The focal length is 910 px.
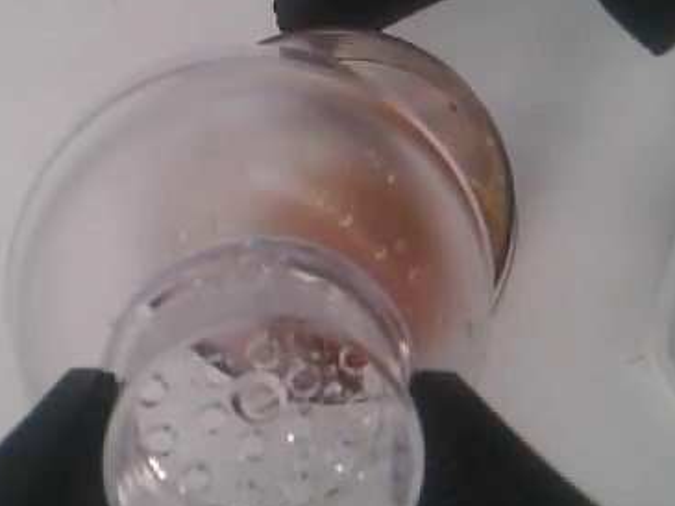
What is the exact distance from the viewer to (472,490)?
0.099 m

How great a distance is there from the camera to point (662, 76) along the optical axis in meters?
0.356

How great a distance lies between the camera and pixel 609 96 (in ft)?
1.176

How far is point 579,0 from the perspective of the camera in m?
0.368

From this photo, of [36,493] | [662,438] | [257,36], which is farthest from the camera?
[257,36]

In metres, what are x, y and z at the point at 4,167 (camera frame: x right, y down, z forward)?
(-0.154, -0.040, 0.410)

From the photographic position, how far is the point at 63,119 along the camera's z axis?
16.07 inches

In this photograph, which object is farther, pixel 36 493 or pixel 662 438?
pixel 662 438

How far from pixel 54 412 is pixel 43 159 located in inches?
12.86

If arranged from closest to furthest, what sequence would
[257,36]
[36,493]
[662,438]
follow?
[36,493] → [662,438] → [257,36]

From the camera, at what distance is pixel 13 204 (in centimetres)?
40.4

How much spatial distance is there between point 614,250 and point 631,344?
3.4 cm

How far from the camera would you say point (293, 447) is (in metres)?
0.098

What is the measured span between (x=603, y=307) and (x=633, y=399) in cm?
3.3

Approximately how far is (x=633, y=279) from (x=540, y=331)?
0.037 m

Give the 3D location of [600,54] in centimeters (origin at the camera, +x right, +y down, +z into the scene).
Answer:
(10.1, -7.8, 36.2)

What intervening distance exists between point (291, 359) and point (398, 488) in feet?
0.058

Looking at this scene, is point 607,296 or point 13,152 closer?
point 607,296

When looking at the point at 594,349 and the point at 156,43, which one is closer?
the point at 594,349

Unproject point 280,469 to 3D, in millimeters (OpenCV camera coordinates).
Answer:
(-6, 22, 93)

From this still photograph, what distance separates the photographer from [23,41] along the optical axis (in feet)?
1.385

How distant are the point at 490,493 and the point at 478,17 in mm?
310

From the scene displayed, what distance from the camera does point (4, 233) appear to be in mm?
402
